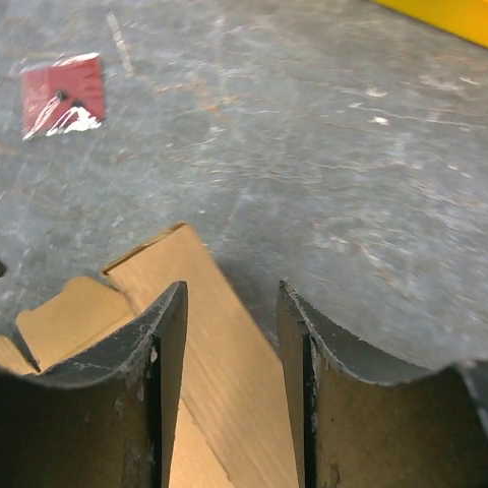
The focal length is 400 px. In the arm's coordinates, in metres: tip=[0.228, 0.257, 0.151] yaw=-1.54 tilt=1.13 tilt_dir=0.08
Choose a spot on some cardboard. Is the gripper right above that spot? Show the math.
Cardboard: pixel (233, 432)
Where the gripper would land: (242, 305)
Error right in the picture ~ -0.006 m
Error up in the picture ~ -0.059 m
Picture right, in the arm's axes = (cos(yaw), sin(yaw)) = (cos(-1.54), sin(-1.54)) = (0.031, -1.000)
Picture up, in the arm's axes = (-sin(yaw), cos(yaw)) = (1.000, 0.031)
Move = error right * picture right + error up * picture up = -0.006 * (0.031, -1.000) + (-0.059) * (1.000, 0.031) = (-0.059, 0.004) m
Target = tip + move = (0.228, 0.257) + (-0.059, 0.004) = (0.169, 0.261) m
Distance to move = sqrt((-0.059)**2 + 0.004**2) = 0.059 m
Lined up (within 0.02 m)? 0.059 >= 0.02, so no
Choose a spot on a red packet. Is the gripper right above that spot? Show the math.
Red packet: pixel (61, 92)
Where the gripper would land: (242, 305)
Error right in the picture ~ -0.160 m
Error up in the picture ~ 0.191 m
Picture right, in the arm's axes = (cos(yaw), sin(yaw)) = (cos(-1.54), sin(-1.54)) = (0.031, -1.000)
Picture up, in the arm's axes = (-sin(yaw), cos(yaw)) = (1.000, 0.031)
Move = error right * picture right + error up * picture up = -0.160 * (0.031, -1.000) + 0.191 * (1.000, 0.031) = (0.186, 0.166) m
Target = tip + move = (0.228, 0.257) + (0.186, 0.166) = (0.414, 0.423) m
Distance to move = sqrt(0.186**2 + 0.166**2) = 0.249 m
Lined up (within 0.02 m)? 0.249 >= 0.02, so no
